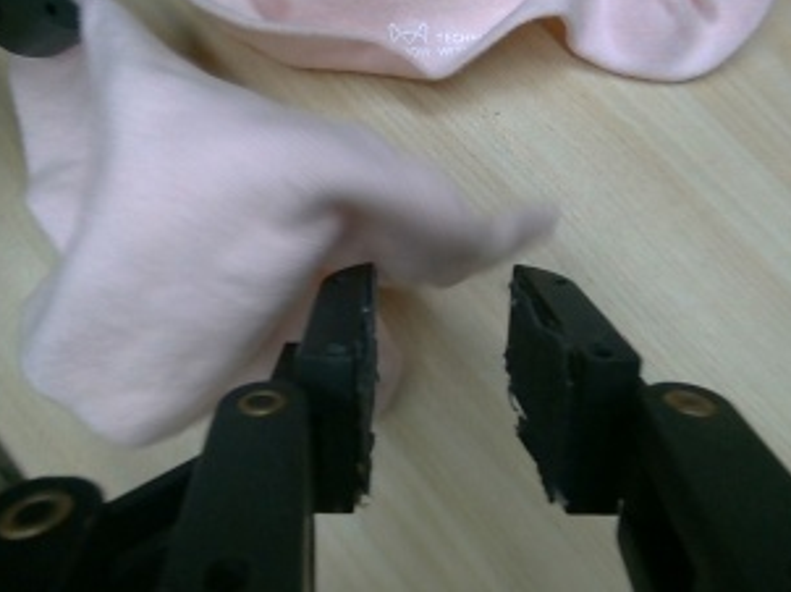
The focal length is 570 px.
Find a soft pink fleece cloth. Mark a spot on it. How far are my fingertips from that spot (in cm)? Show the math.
Where the fingertips would meet: pixel (439, 321), depth ≈ 11.2 cm
Soft pink fleece cloth: pixel (388, 19), depth ≈ 16.1 cm
Forward = object depth - fingertip depth = 16.1 - 11.2 = 4.9 cm
Right of the fingertips ≈ -1.0 cm
Down from the fingertips ≈ -8.2 cm
Straight-line distance = √(forward² + right² + down²) = √(4.9² + (-1.0)² + (-8.2)²) = 9.6 cm
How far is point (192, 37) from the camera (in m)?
0.172
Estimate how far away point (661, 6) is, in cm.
17.1
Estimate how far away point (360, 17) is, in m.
0.160
